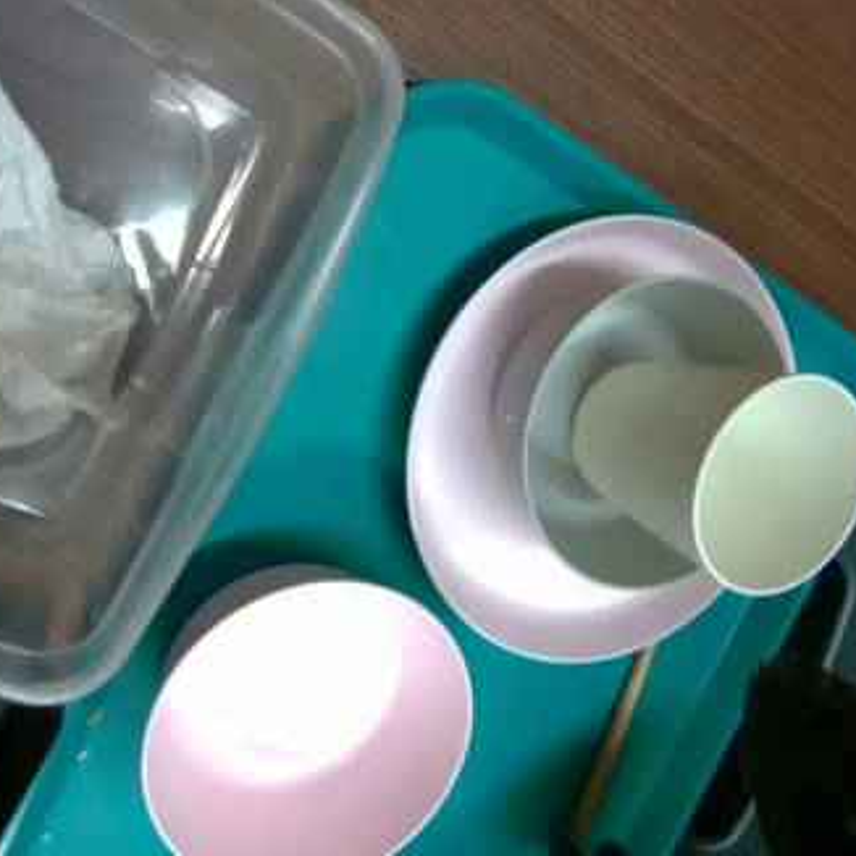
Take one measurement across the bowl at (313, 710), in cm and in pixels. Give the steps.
Real size ≈ 11.6 cm
Edge pixels: (153, 710), (471, 710)
Size in pixels = 471 − 153 = 318 px
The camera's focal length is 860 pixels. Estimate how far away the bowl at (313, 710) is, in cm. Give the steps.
Distance from the camera = focal length × real size / size in pixels = 860 × 11.6 / 318 = 31.4 cm
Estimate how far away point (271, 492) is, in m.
0.326
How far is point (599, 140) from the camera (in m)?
0.348
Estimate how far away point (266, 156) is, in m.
0.301
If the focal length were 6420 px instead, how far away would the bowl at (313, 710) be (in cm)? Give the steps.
Distance from the camera = focal length × real size / size in pixels = 6420 × 11.6 / 318 = 234.2 cm
